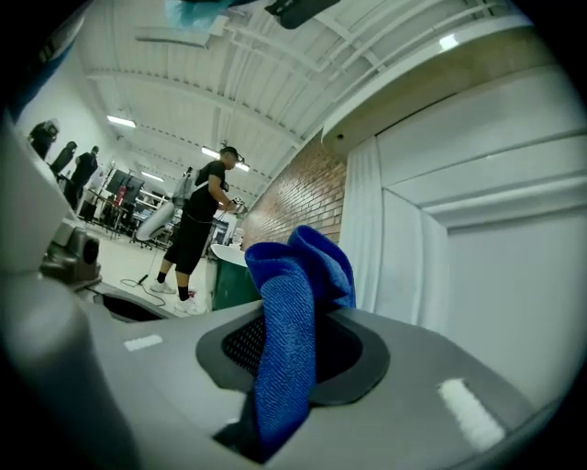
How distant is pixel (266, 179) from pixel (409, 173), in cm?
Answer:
385 centimetres
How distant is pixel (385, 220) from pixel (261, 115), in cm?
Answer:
269 centimetres
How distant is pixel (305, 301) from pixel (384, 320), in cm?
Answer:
5 centimetres
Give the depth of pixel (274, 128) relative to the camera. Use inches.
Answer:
83 inches
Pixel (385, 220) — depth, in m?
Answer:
0.11 metres
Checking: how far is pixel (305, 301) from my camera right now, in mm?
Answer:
79 millimetres
